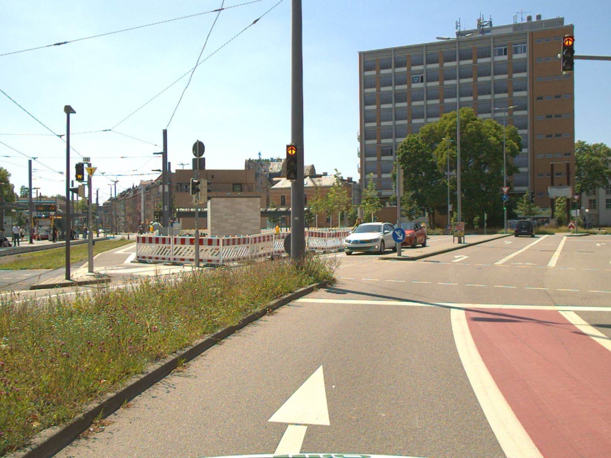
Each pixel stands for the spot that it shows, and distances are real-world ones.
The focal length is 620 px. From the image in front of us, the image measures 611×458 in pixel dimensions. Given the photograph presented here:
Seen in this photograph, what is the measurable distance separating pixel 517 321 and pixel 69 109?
13044 millimetres

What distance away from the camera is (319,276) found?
14995 mm

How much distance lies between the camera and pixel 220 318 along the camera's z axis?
8.57 m

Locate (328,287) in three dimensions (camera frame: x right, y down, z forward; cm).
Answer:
(54, 131, 1440)

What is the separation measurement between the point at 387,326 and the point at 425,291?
4.84 meters

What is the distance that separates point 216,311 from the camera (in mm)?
8476

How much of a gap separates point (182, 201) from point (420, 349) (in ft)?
181

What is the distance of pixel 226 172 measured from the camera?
70841 mm

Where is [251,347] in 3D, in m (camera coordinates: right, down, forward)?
(-0.68, 1.40, 7.65)

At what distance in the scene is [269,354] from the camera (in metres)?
7.22

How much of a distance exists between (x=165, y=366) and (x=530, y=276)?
13.9 metres

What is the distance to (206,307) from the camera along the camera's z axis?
8444mm

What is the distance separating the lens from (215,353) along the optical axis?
7271 mm

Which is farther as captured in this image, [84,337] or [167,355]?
[167,355]

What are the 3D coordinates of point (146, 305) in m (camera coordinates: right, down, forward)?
(-2.06, 0.94, 7.92)

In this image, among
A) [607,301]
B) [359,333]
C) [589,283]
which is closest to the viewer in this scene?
[359,333]

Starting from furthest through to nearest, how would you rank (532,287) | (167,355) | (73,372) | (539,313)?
(532,287)
(539,313)
(167,355)
(73,372)

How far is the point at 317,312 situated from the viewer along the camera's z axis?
420 inches

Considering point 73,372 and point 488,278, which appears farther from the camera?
point 488,278

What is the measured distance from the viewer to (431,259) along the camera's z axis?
24761 mm

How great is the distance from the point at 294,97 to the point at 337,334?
801 centimetres

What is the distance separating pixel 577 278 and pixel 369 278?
228 inches

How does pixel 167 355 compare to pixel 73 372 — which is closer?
pixel 73 372
